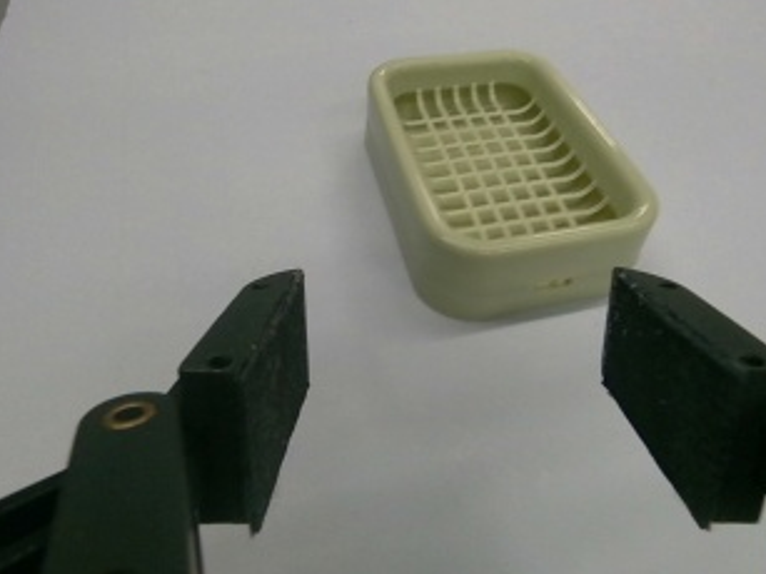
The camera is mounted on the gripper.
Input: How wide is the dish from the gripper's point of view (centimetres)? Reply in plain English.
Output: The dish is approximately 9.1 cm in width.
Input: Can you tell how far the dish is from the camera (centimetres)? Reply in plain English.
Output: The distance between the camera and the dish comes out to 21.5 cm.
